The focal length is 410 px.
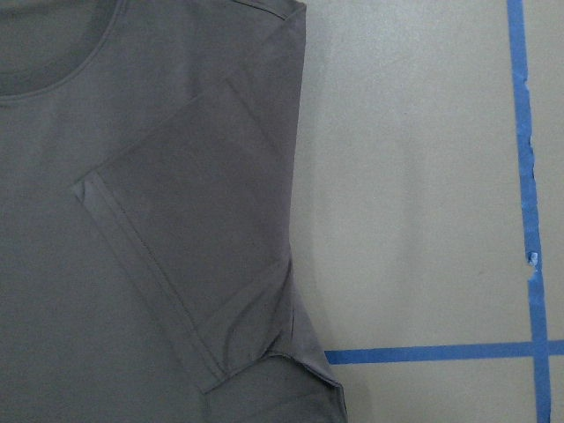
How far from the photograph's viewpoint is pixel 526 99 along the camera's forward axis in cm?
26.8

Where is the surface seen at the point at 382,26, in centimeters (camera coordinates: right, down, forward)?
(6.8, -12.6, 27.9)

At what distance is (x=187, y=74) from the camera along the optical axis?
0.292 meters

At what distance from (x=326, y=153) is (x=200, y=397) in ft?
0.630

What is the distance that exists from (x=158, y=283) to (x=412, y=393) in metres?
0.191

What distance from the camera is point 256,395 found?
0.929 ft

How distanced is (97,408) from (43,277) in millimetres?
103

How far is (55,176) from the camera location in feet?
0.985

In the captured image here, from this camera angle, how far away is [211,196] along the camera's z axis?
0.289 meters

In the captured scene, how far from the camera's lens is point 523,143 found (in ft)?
0.881

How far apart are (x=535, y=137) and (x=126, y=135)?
11.07 inches

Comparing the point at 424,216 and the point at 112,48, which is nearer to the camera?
the point at 424,216

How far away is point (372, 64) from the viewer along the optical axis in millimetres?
279

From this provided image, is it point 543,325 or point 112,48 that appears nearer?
point 543,325

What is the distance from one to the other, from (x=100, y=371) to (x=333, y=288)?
17.7cm

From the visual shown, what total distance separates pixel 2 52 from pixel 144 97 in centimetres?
11.9

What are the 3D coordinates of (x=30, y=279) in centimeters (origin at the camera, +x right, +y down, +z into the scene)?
(-18.7, 5.1, 30.0)

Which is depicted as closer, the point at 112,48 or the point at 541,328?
the point at 541,328

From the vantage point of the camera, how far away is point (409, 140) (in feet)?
0.907

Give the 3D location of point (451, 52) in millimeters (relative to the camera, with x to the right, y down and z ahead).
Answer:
(113, -106, 274)

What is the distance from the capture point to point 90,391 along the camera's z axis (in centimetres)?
29.4
